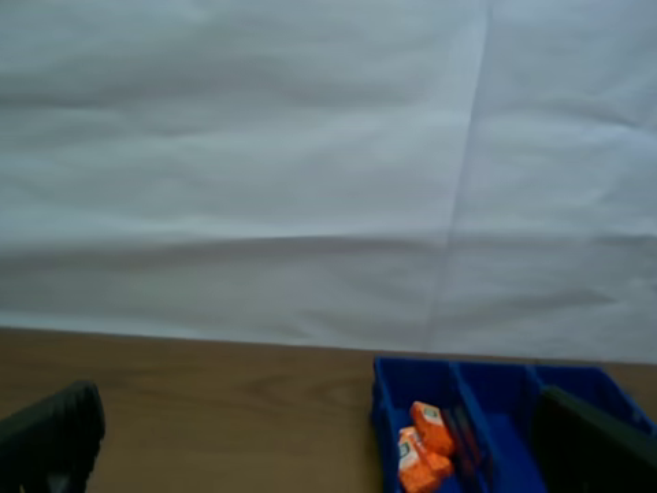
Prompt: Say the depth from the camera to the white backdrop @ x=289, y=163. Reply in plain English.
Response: The camera depth at the white backdrop @ x=289, y=163 is 22.7 inches.

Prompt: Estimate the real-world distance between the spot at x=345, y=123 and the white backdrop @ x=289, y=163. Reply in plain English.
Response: Measured point to point, the spot at x=345, y=123 and the white backdrop @ x=289, y=163 are 3.4 inches apart.

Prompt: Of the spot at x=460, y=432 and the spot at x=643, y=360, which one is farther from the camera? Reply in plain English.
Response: Of the spot at x=643, y=360 and the spot at x=460, y=432, the more distant from the viewpoint is the spot at x=643, y=360.

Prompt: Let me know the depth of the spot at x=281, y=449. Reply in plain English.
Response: The depth of the spot at x=281, y=449 is 20.2 inches.

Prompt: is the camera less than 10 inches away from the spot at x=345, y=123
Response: no

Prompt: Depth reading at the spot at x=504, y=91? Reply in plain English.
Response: The distance between the camera and the spot at x=504, y=91 comes out to 22.1 inches.

